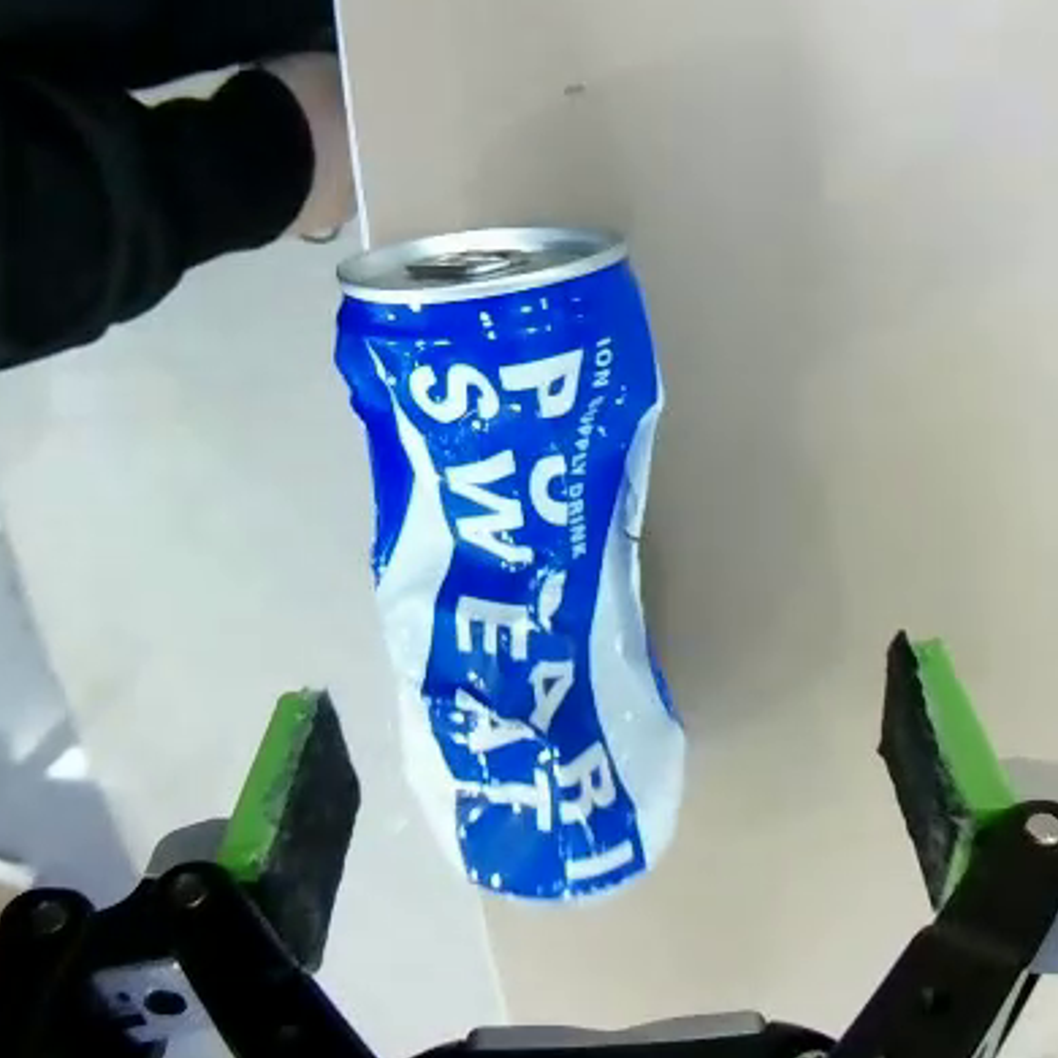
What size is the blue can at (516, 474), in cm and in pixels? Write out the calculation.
True size ≈ 13.2 cm
Endpoints: (474, 231), (589, 897)
Size in the image = √((589 - 474)² + (897 - 231)²) = 676 px
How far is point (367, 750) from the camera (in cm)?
134.9
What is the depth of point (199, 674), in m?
1.376
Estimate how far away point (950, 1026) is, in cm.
6.8
